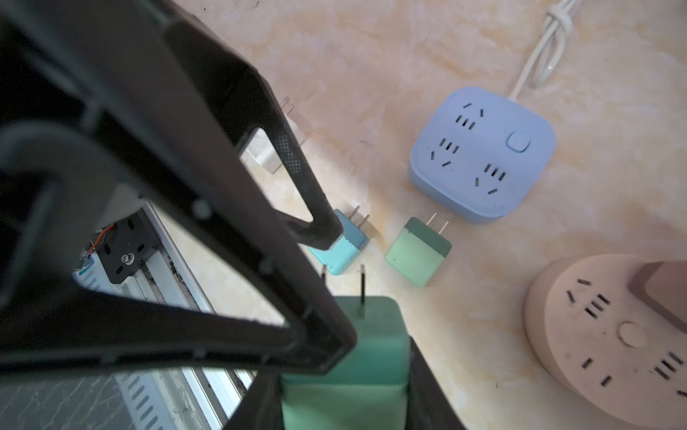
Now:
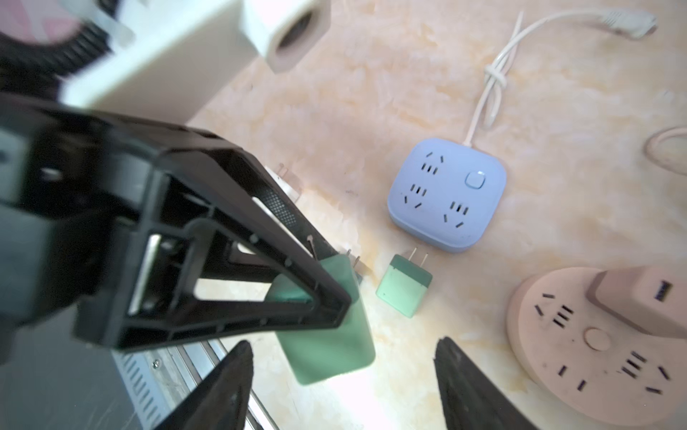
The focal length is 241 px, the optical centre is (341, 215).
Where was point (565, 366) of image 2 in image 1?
[591, 358]
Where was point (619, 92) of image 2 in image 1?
out of view
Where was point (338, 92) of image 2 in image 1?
[361, 22]
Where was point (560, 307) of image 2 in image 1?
[596, 296]
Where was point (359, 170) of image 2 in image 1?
[378, 118]
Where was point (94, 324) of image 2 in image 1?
moved
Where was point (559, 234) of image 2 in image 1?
[599, 217]
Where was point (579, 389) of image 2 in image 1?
[602, 384]
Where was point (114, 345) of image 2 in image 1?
moved
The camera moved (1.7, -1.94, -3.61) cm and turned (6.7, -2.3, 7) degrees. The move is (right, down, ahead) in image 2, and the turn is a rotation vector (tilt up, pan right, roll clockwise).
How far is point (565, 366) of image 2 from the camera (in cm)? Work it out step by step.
Match in image 1: (591, 358)
Lens distortion: small, but non-square pixels can throw off triangulation
Estimated depth ≈ 18.0 cm
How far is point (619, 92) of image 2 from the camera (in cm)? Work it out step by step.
Match in image 1: out of view, so can't triangulate
Estimated depth ≈ 25.0 cm
